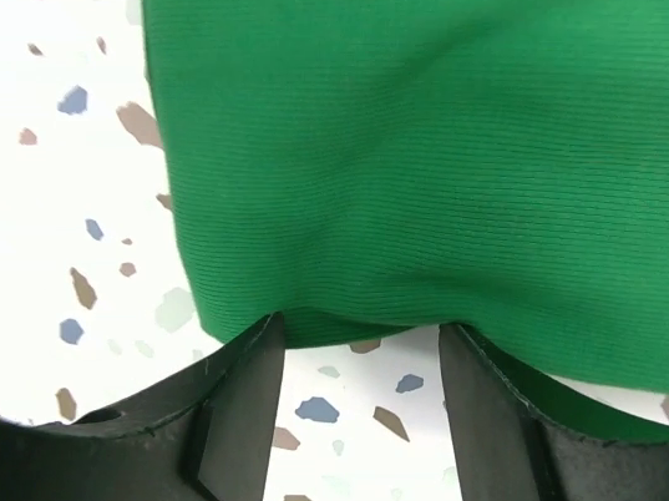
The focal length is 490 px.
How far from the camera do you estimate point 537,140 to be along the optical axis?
0.121m

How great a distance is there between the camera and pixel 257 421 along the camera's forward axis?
0.112 m

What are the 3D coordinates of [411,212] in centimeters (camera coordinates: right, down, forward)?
(2.1, -1.0, 13.3)

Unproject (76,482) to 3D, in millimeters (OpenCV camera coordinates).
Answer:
(-26, 23, 50)

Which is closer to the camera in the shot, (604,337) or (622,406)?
(604,337)

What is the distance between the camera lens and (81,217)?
20.4 cm

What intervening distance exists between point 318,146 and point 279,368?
0.064 meters

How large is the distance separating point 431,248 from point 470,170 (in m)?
0.023

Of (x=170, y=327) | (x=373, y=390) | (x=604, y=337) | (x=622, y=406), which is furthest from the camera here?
(x=170, y=327)

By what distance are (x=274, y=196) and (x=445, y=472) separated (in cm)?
12.7

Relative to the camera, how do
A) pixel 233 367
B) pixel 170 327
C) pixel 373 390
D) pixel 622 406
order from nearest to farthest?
pixel 233 367, pixel 622 406, pixel 373 390, pixel 170 327

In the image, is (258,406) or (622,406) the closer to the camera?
(258,406)

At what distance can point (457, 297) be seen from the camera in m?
0.138

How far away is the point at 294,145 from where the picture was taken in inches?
5.42

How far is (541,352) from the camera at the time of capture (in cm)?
13.3

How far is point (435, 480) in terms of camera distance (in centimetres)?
19.0

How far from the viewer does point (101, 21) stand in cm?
17.3

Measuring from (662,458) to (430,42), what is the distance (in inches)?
4.25

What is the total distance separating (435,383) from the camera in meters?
0.175

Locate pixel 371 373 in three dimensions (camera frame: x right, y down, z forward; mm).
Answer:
(14, 46, 183)

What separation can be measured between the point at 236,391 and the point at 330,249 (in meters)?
0.060

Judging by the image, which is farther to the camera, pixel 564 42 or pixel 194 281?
pixel 194 281

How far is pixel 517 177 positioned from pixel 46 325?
218 millimetres
